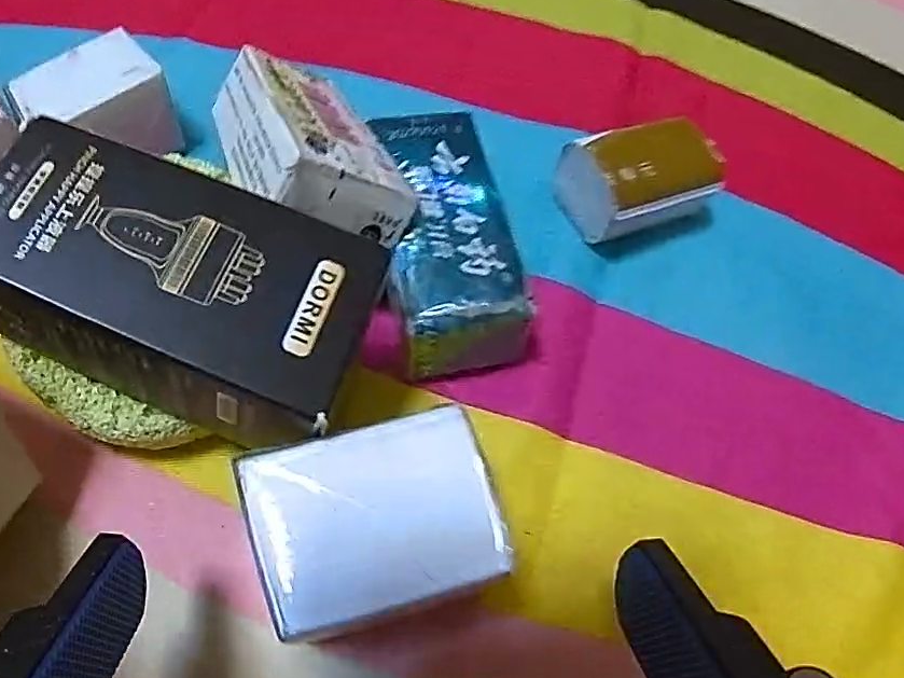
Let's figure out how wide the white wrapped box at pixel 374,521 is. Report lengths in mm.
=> The width of the white wrapped box at pixel 374,521 is 43 millimetres.
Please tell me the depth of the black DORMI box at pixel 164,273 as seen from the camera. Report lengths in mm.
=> The camera is separated from the black DORMI box at pixel 164,273 by 112 millimetres.
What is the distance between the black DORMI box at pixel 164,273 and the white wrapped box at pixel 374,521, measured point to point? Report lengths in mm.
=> Between the black DORMI box at pixel 164,273 and the white wrapped box at pixel 374,521, the distance is 56 millimetres.
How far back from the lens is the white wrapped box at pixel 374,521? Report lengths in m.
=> Along the camera's viewing axis, the white wrapped box at pixel 374,521 is 0.110 metres out.
